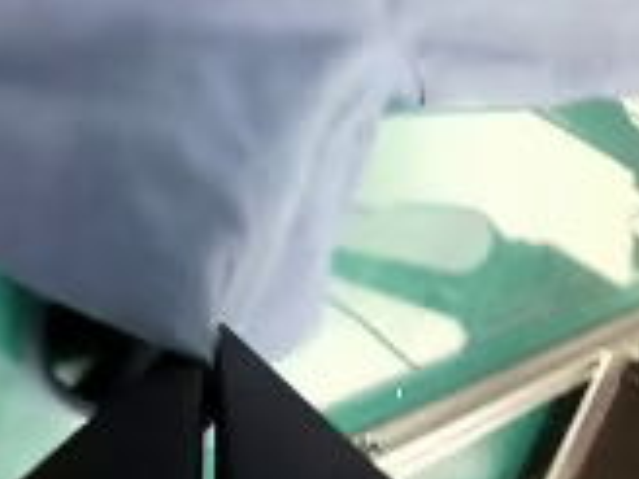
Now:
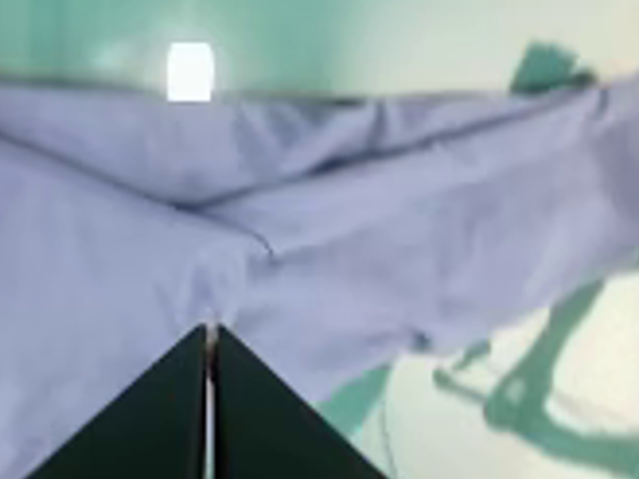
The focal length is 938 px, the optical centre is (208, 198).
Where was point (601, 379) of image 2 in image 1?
out of view
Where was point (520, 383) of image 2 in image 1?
out of view
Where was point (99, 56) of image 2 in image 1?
out of view
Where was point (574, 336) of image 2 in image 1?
out of view
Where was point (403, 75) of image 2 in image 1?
out of view
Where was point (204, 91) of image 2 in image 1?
out of view
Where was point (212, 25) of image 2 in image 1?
out of view
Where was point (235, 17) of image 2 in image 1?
out of view
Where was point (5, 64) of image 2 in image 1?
out of view
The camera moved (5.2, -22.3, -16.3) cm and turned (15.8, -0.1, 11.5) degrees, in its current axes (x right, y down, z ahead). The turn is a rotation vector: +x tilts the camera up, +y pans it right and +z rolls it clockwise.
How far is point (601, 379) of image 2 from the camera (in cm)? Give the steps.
Same point in image 1: out of view, so can't triangulate
Depth by eye ≈ 74.9 cm
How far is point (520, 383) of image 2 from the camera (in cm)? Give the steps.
Same point in image 1: out of view, so can't triangulate
Depth by eye ≈ 66.0 cm
